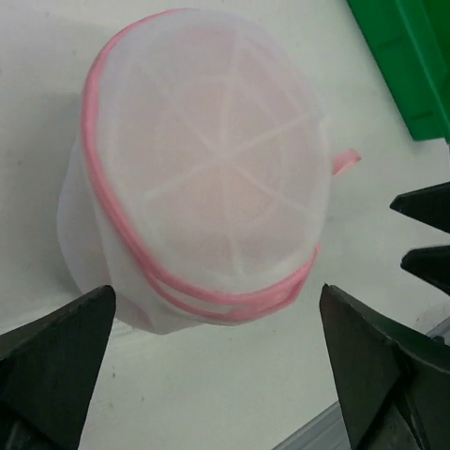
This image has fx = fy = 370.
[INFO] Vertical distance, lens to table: 26.9 cm
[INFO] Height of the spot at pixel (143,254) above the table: 12.9 cm
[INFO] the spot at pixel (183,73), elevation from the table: 12.5 cm
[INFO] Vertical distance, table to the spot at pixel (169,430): 0.0 cm
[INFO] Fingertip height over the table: 14.9 cm
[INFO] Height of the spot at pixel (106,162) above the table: 12.8 cm
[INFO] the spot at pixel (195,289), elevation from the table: 13.3 cm
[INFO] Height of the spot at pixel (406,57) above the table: 4.4 cm
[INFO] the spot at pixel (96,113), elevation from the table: 12.5 cm
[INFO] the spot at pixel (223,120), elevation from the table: 12.8 cm
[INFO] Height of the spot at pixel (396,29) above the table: 4.8 cm
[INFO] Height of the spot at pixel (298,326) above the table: 0.0 cm
